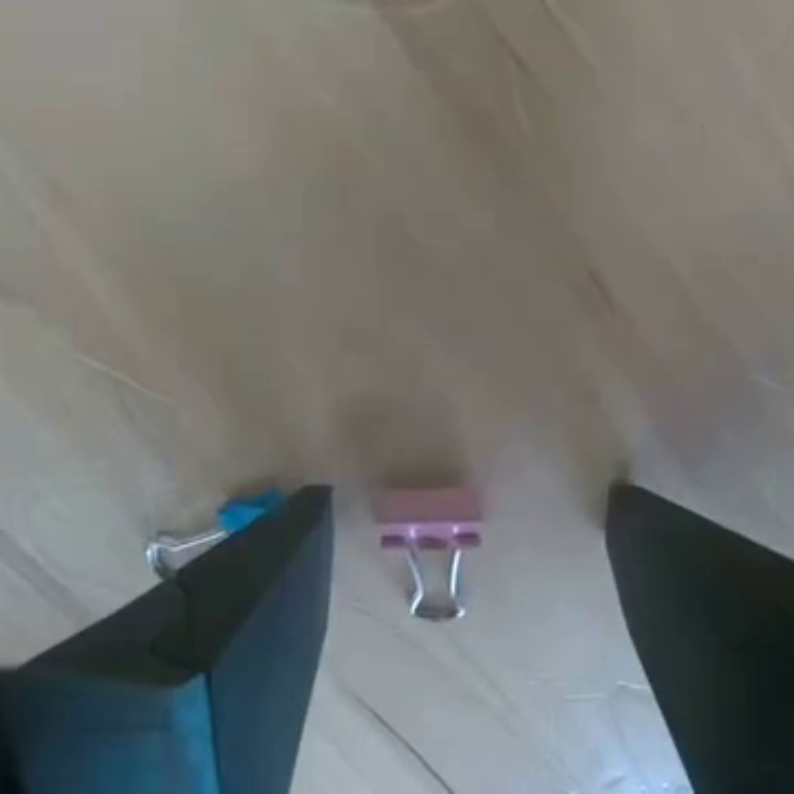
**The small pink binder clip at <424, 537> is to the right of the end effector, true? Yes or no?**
no

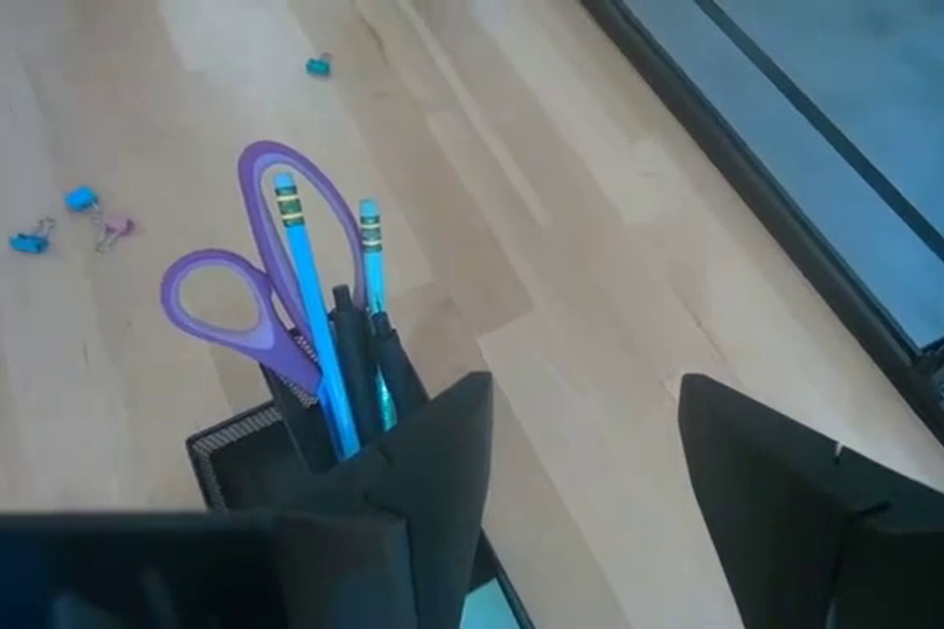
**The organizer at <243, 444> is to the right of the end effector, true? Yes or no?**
no

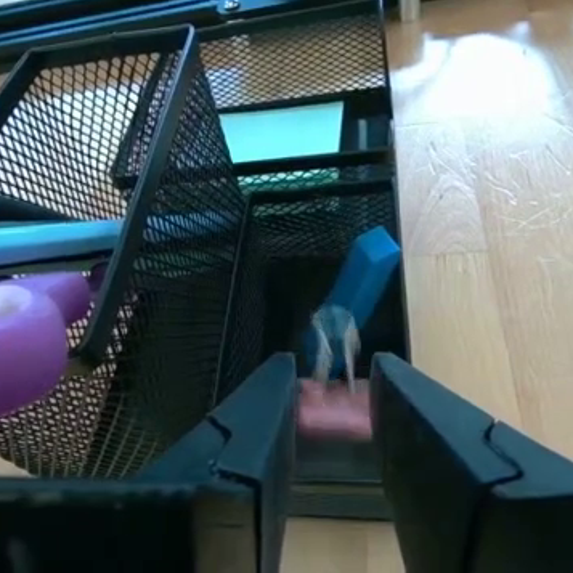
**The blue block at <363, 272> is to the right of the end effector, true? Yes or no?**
yes

